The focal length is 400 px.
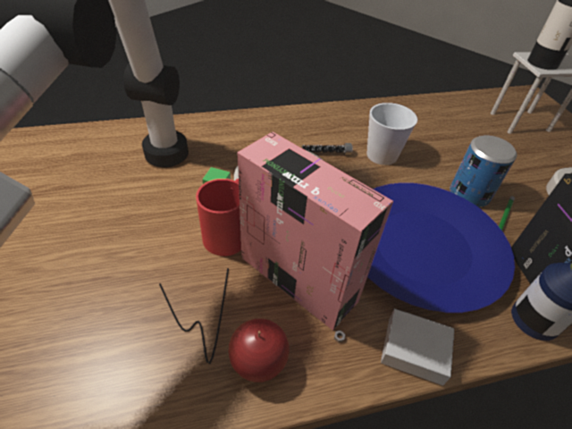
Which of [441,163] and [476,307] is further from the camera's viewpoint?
[441,163]

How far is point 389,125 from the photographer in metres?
0.804

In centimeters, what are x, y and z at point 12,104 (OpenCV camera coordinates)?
(-20.8, -8.4, 30.5)

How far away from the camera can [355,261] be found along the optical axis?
1.435 feet

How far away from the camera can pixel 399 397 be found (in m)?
0.487

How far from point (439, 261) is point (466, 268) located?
1.61 inches

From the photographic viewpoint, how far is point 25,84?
1.018 feet

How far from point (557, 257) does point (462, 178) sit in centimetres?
20.2

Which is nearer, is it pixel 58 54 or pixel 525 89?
pixel 58 54

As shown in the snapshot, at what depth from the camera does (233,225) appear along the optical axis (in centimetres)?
57.6

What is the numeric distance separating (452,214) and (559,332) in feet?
0.778

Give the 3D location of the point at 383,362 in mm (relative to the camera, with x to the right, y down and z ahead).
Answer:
(124, 188, 510)

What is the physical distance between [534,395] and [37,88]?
157.5cm

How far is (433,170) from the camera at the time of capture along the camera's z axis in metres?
0.792

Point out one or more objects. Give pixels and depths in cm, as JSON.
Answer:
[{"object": "mug", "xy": [220, 224], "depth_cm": 56.6}, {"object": "box", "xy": [418, 347], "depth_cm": 50.3}]

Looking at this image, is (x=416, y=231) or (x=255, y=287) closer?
(x=255, y=287)

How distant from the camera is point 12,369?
1.589ft

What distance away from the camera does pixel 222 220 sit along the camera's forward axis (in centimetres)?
56.0
